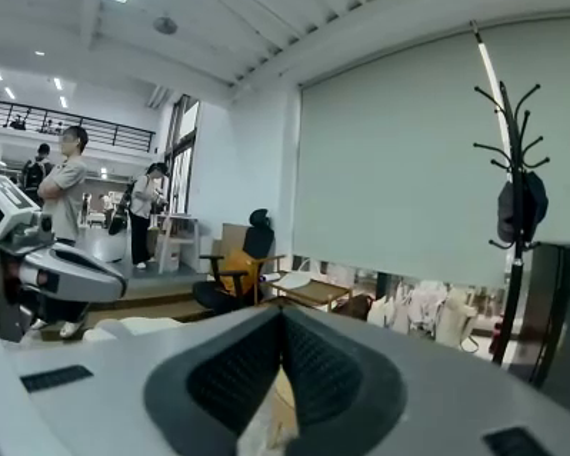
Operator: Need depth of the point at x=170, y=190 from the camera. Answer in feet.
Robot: 18.7 feet
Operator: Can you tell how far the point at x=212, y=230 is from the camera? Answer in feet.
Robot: 10.0 feet
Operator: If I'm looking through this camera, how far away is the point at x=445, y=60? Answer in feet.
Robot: 3.6 feet
